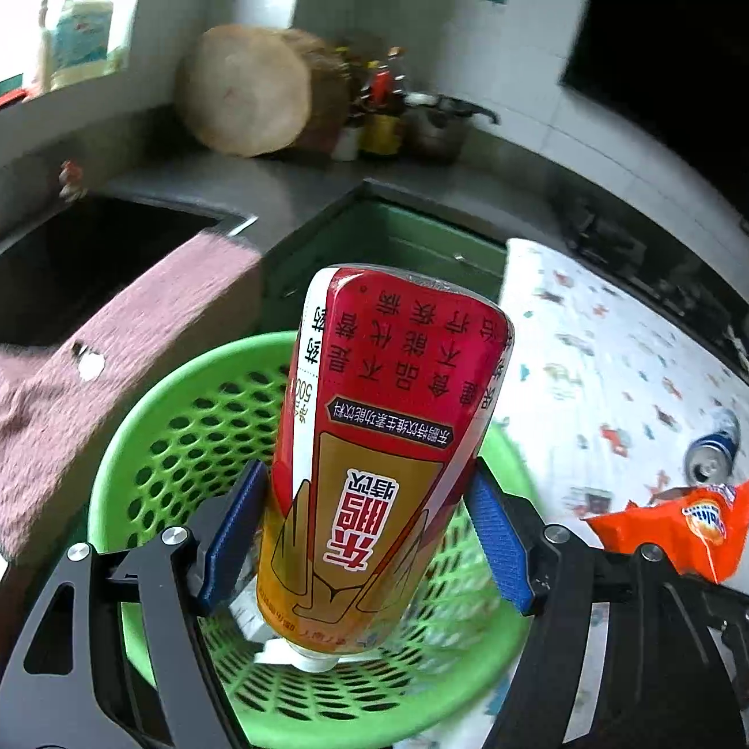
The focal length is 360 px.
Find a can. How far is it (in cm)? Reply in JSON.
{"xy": [399, 357], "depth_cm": 8.7}
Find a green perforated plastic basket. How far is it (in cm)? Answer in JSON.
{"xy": [188, 438], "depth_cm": 23.2}
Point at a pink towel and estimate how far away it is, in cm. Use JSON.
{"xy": [156, 331], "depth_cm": 26.1}
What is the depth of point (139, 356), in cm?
24.2
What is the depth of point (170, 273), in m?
0.309
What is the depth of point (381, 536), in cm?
9.5
